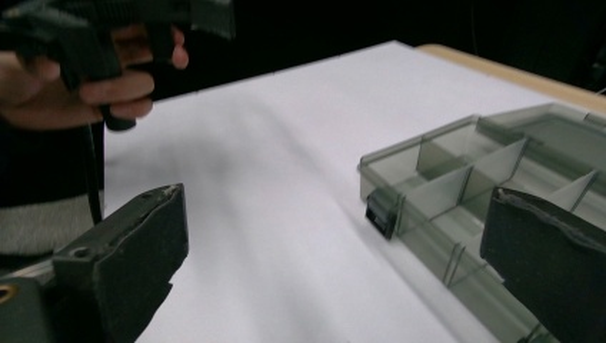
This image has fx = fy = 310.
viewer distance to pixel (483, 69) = 49.0 cm
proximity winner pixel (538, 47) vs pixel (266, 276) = Pixel (266, 276)
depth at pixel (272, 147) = 33.9 cm
